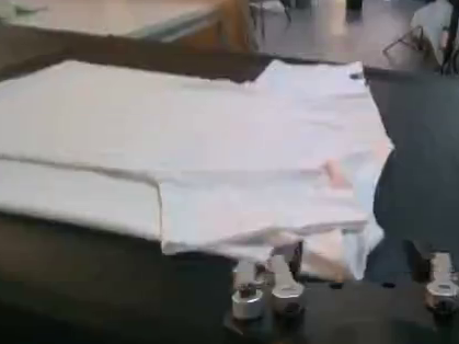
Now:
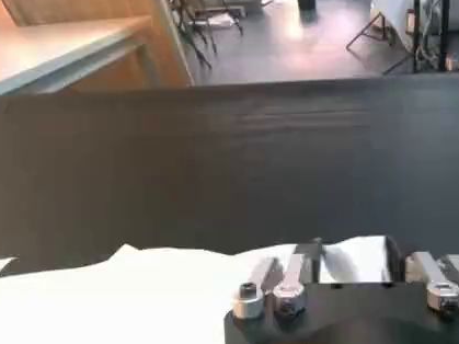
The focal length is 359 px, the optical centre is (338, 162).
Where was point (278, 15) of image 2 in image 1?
[326, 10]
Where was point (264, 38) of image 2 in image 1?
[310, 30]
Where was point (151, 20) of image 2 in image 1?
[231, 0]
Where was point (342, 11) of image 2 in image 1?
[386, 16]
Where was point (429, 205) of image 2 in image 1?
[404, 134]
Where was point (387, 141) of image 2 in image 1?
[391, 105]
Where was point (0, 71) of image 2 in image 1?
[133, 22]
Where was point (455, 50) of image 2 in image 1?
out of view
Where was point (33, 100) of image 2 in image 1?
[167, 46]
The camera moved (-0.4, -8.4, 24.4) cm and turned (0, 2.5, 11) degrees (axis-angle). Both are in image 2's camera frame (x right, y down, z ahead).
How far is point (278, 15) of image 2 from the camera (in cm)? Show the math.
In image 1: (326, 10)
Lens distortion: small
Corrected for the turn = (326, 10) rotated by (0, -2.5, -11) degrees = (281, 16)
Shift in x = 281 - 278 = 3 px, too small to triangulate
Depth: about 484.9 cm
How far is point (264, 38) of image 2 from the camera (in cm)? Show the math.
In image 1: (310, 30)
Lens distortion: small
Corrected for the turn = (310, 30) rotated by (0, -2.5, -11) degrees = (269, 39)
Shift in x = 269 - 264 = 5 px, too small to triangulate
Depth: about 394.7 cm
